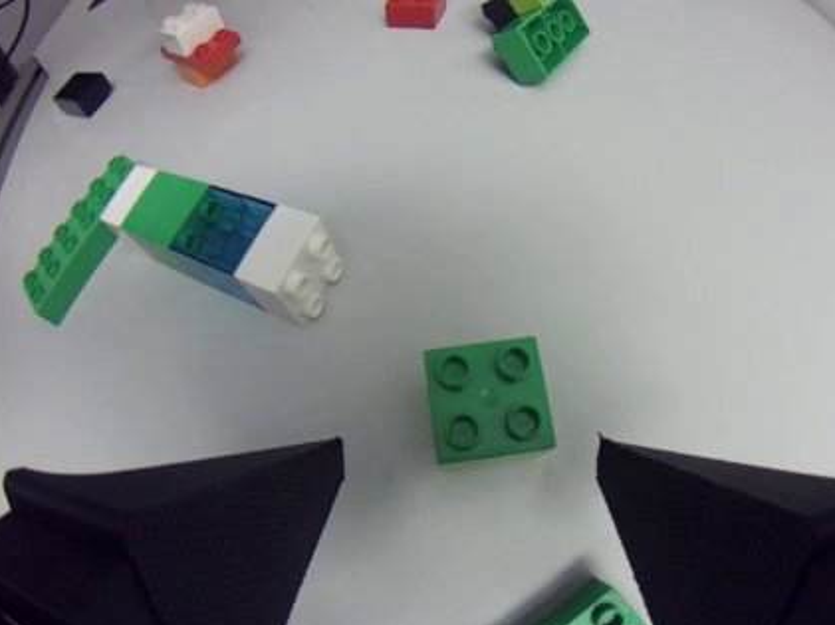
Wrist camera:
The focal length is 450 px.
If the image is revealed gradually from the bottom up, which of the green brick at pixel <486, 385> or the lime-green brick at pixel <169, 199> appears last?
A) the green brick
B) the lime-green brick
B
Camera's view: is rightward or leftward the way to push the lime-green brick at pixel <169, 199> so it ends up touching the green brick at pixel <486, 385>?
A) leftward
B) rightward
B
Is it false that the lime-green brick at pixel <169, 199> sits right of the photo's centre?
A) no
B) yes
B
